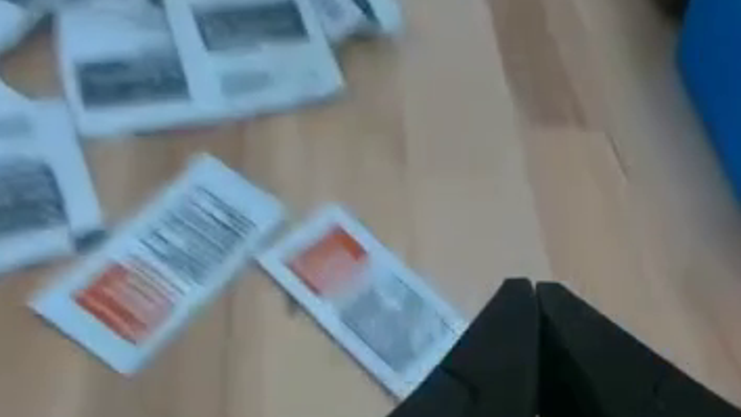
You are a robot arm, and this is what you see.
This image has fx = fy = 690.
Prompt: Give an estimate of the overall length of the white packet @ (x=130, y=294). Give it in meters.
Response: Approximately 0.063 m.

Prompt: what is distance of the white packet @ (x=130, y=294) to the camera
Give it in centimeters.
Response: Approximately 18.2 cm.

